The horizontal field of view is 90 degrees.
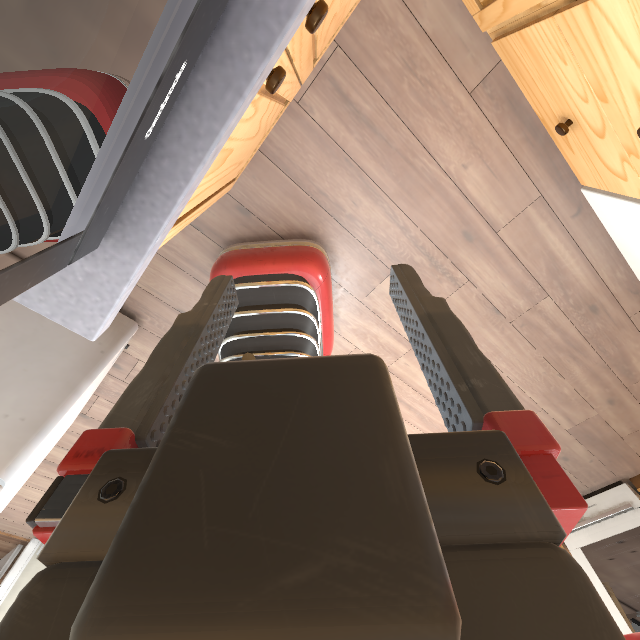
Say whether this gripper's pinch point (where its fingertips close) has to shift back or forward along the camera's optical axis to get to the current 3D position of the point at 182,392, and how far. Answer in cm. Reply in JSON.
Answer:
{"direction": "back", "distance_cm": 6.7}

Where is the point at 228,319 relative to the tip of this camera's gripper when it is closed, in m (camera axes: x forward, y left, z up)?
(-0.015, 0.040, -0.019)

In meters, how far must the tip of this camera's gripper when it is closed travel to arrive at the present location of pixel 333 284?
1.22

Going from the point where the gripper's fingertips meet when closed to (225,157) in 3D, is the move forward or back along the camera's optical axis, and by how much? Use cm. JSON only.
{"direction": "forward", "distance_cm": 40.6}

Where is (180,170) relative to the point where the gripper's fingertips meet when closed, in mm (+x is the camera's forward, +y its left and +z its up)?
(135, 129, 124)

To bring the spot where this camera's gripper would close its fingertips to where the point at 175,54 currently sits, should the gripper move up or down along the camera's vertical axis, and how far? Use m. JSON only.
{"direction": "up", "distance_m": 0.158}

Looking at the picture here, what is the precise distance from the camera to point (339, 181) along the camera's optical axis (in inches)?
45.41

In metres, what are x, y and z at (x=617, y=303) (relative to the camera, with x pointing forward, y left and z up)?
(1.442, -1.353, 0.075)

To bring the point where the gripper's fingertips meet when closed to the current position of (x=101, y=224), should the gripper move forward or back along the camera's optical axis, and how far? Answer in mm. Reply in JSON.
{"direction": "forward", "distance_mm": 124}

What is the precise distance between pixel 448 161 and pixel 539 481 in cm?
128.1

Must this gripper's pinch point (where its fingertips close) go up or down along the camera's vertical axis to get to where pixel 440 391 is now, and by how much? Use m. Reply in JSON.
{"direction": "down", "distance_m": 0.041}

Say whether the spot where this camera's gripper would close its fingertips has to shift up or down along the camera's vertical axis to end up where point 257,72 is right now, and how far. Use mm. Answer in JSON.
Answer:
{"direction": "up", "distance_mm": 187}

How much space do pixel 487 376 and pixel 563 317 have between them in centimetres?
176.6

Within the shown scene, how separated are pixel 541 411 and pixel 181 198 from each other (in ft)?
7.09

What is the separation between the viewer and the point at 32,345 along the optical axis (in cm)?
105.7

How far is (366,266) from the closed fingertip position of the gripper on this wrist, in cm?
119.9

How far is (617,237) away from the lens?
1125 mm

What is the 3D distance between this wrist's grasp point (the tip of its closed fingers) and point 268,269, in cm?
94.8

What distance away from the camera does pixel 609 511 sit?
2.09 m

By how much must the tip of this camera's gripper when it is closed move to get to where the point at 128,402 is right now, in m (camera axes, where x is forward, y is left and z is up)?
(-0.078, 0.050, -0.042)
